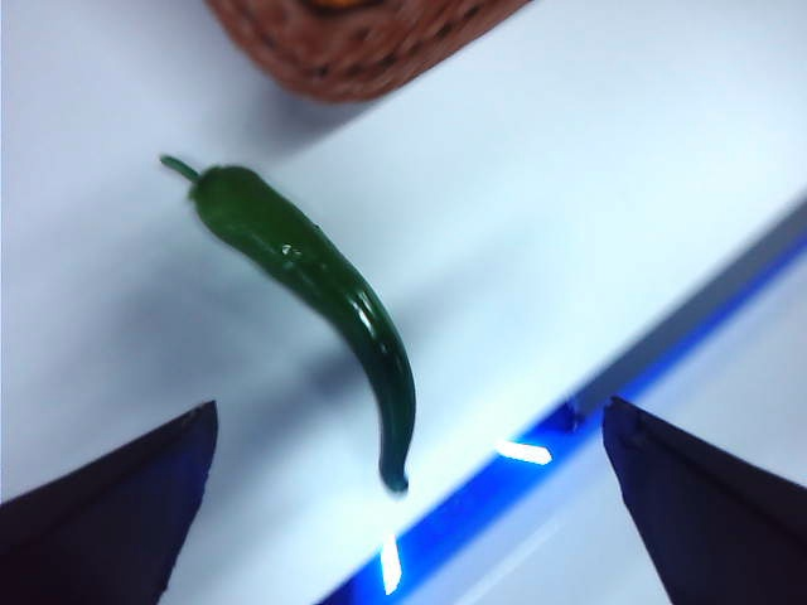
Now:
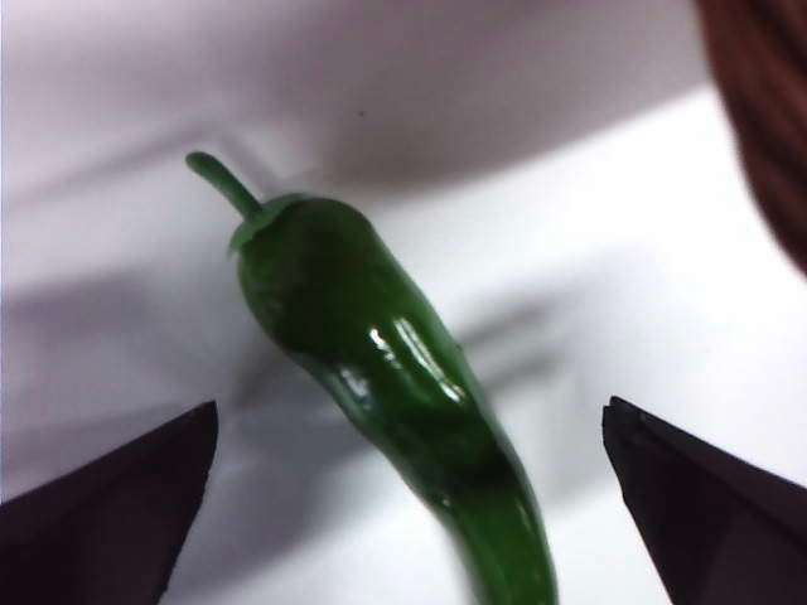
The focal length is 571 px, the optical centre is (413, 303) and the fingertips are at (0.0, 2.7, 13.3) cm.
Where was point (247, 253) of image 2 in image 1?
[197, 198]
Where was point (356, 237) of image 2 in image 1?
[250, 181]
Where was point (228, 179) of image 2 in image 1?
[182, 165]
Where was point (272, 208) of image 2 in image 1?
[203, 172]
